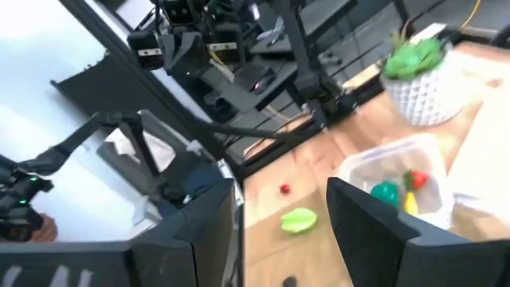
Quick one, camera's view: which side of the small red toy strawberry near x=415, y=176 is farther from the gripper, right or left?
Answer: right
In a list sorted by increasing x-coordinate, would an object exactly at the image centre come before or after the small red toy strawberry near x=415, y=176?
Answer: before
